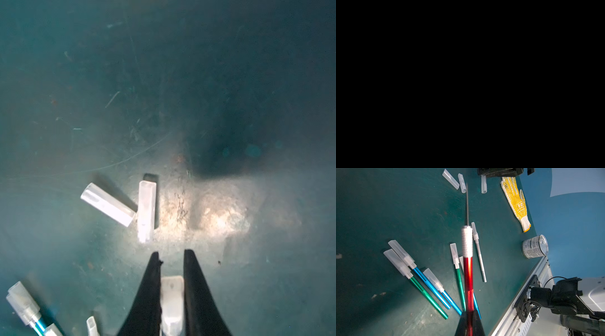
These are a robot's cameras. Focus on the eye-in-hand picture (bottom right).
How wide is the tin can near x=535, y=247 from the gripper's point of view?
9.3 cm
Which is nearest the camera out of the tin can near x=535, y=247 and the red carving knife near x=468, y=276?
The red carving knife
